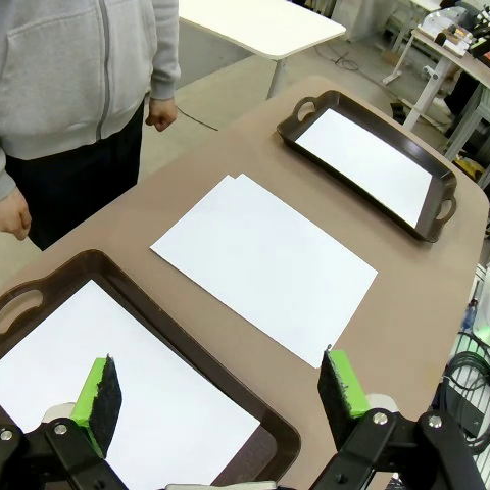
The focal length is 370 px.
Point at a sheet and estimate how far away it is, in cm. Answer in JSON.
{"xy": [263, 259], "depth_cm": 56.2}
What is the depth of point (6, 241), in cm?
146.9
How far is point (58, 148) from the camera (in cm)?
58.6
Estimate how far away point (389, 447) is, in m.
0.09
